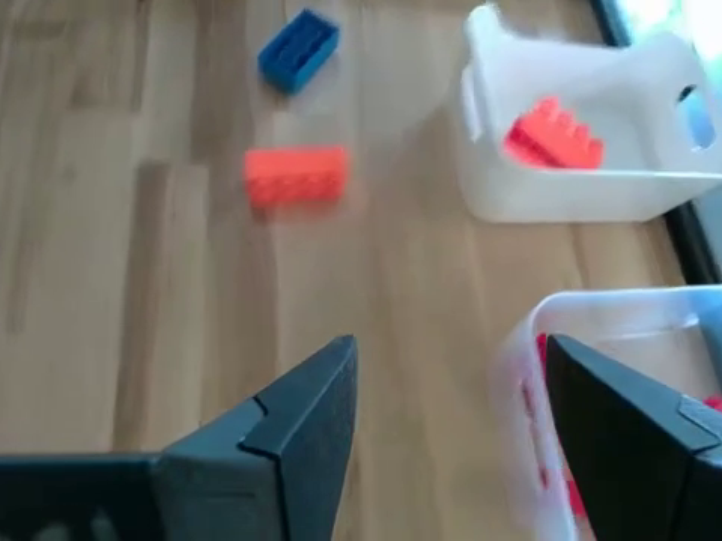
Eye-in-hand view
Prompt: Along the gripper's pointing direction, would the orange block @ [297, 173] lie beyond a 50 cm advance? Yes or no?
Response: no

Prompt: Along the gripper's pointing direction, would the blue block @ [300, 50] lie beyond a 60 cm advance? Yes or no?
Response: no

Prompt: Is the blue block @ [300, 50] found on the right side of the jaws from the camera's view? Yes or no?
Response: no

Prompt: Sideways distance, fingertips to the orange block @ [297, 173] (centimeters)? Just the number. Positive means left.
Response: 8.4

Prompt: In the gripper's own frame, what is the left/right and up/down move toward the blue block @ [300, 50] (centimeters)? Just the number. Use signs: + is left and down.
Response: [9.3, -8.3]

